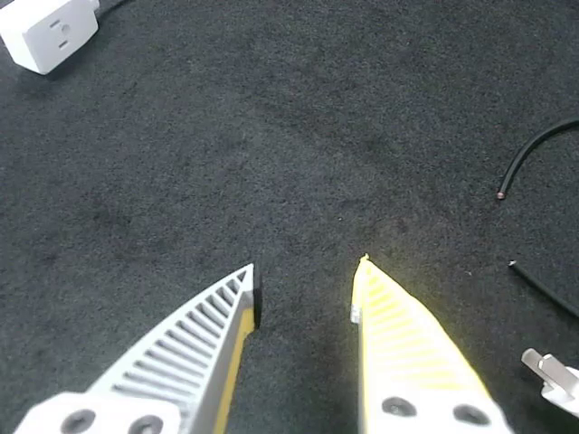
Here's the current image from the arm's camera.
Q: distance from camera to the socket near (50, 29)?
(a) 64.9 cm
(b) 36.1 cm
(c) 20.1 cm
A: c
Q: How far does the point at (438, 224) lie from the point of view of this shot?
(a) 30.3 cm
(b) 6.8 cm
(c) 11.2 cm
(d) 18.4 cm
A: d
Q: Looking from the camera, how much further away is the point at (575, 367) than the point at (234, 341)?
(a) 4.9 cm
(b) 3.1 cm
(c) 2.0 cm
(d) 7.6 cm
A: a
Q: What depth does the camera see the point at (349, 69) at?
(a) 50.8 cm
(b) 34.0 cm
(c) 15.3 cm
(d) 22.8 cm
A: d
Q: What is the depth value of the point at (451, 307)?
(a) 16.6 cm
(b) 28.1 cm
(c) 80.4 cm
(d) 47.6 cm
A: a
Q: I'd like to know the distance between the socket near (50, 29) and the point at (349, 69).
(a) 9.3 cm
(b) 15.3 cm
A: b
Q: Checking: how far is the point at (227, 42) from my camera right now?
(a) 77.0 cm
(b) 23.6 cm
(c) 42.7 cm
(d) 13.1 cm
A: b
